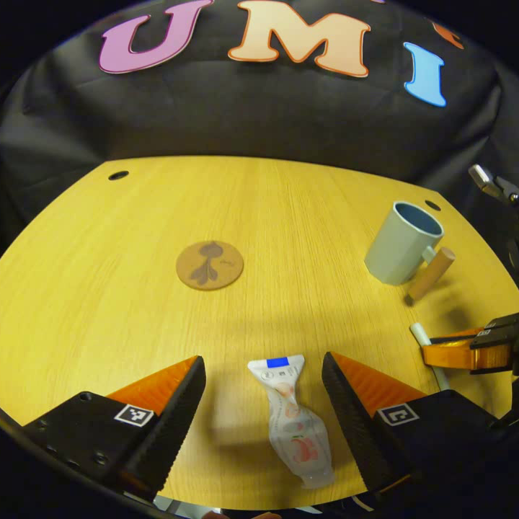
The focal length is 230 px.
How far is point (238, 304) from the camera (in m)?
0.242
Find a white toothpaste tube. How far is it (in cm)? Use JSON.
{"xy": [291, 425], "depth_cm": 13.7}
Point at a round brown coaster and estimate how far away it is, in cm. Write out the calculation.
Pixel: (209, 264)
Edges: (176, 265), (243, 265)
Span in the image = 243 - 176 = 67 px
True span ≈ 8.4 cm
Distance from the camera = focal length * true span / span in the image = 230 * 8.4 / 67 = 28.8 cm
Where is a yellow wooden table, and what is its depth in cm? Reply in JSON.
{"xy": [107, 288], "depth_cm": 23.0}
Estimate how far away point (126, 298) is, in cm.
22.6
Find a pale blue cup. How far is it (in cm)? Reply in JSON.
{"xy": [403, 243], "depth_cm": 23.8}
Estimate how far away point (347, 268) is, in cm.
30.1
